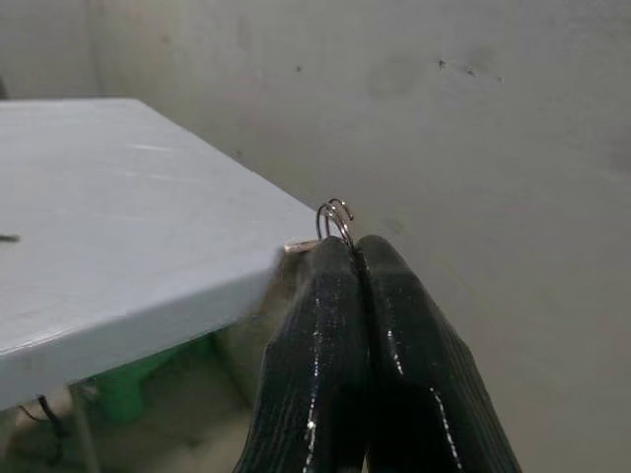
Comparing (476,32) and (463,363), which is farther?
(476,32)

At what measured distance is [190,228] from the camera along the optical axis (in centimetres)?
37.4

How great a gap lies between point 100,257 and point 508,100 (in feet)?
1.23

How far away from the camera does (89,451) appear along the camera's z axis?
2.489 ft

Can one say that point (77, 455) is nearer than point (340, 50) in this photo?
No

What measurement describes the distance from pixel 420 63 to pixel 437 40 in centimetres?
2.9

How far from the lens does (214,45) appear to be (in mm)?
823

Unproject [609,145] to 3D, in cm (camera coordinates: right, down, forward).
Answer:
(22.4, -6.5, 29.9)

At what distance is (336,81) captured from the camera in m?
0.55

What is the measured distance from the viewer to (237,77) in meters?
0.79

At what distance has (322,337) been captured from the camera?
0.200 feet

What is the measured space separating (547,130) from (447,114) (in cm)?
10.5

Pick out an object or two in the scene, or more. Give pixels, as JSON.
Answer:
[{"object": "thin bright metal key ring", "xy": [334, 217]}]

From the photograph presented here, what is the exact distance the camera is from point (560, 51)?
313mm

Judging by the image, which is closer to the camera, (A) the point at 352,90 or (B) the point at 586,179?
(B) the point at 586,179

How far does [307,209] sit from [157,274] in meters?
0.18

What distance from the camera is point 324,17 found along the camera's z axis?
0.54m

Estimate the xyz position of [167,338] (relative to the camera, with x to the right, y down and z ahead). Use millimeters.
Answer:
(-99, 72, 268)
